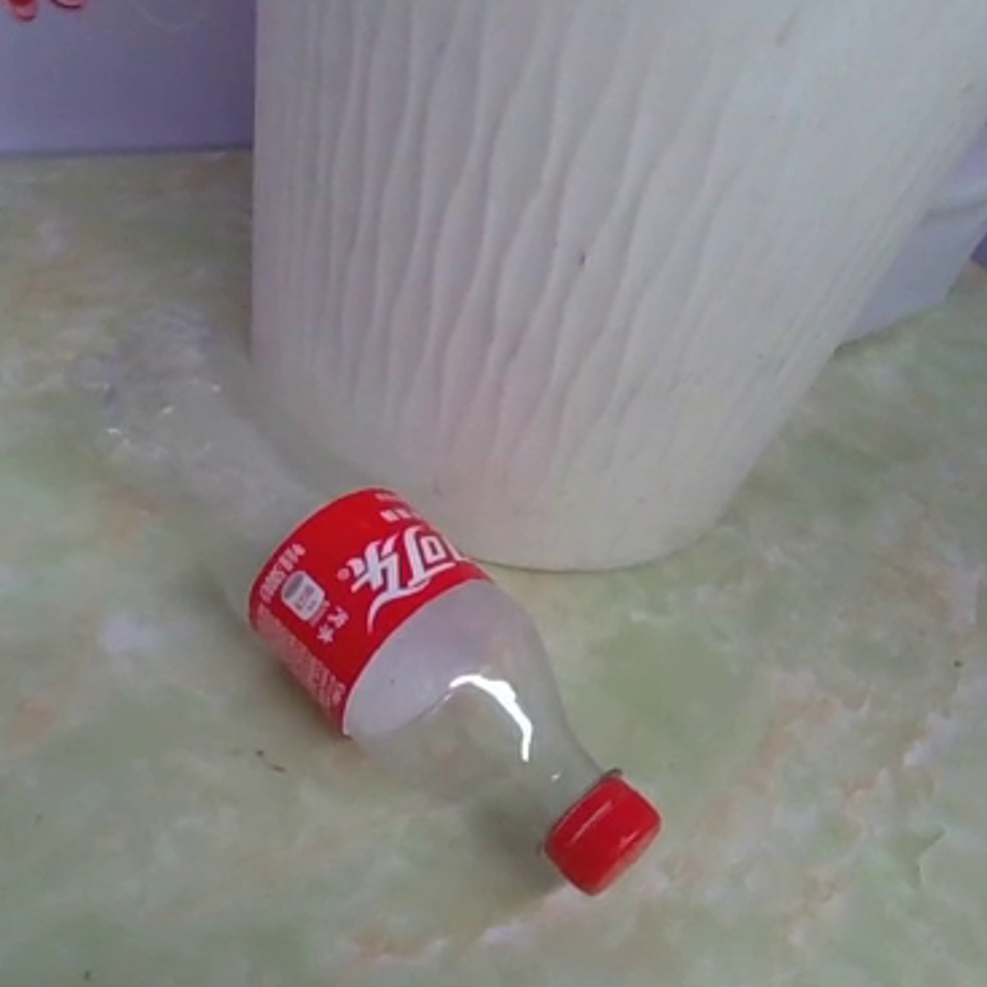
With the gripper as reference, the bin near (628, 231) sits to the right.
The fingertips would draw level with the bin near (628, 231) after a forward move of 0.244 metres.
